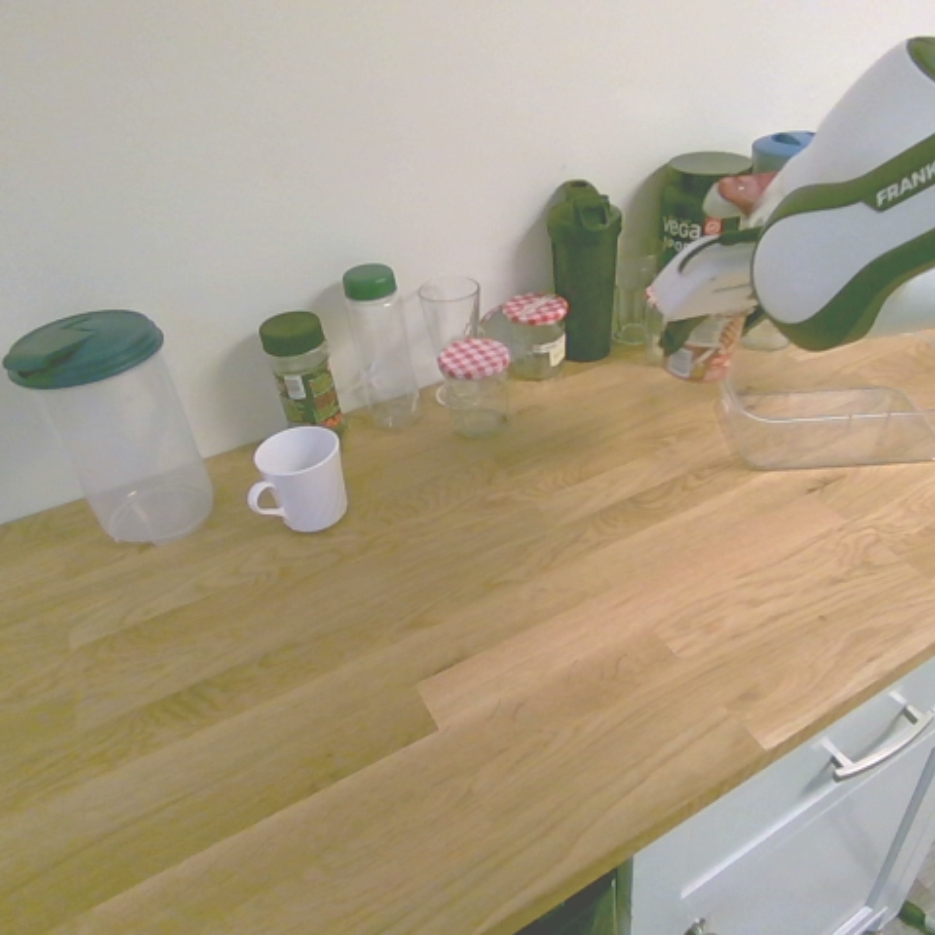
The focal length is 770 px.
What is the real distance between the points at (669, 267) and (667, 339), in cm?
12.9
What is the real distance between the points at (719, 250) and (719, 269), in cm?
1.4
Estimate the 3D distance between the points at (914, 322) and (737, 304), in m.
0.205
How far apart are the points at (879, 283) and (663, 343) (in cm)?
33.6
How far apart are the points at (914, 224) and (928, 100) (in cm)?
11.9
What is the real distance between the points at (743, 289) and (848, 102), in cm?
16.6
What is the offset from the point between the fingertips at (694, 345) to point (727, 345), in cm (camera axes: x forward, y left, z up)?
0.1, -3.4, 0.0
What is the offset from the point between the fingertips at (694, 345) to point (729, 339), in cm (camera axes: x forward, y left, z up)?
-0.3, -3.4, 0.5
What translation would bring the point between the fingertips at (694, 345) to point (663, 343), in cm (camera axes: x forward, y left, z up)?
-2.2, 3.5, -0.2
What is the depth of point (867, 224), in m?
0.416
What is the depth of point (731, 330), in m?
0.762
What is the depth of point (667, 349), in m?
0.744
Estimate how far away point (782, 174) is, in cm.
56.8
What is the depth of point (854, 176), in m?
0.510
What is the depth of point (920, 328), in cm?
48.5
